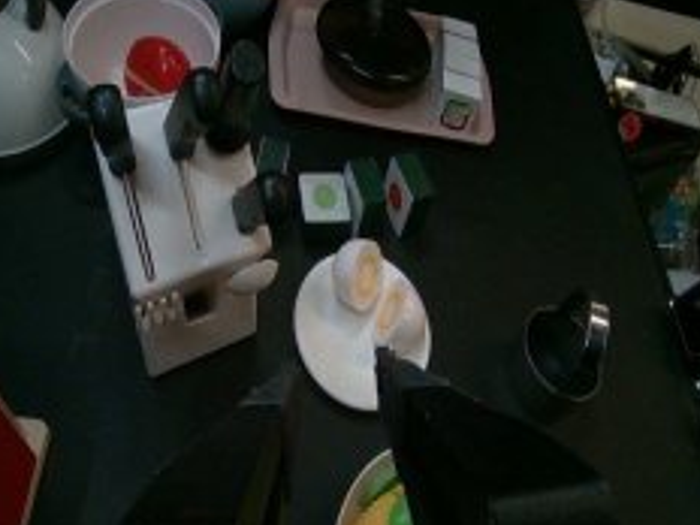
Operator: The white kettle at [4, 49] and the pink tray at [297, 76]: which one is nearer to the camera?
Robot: The white kettle.
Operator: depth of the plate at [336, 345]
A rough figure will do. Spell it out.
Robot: Thirteen inches.
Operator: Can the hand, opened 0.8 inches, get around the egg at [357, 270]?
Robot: No.
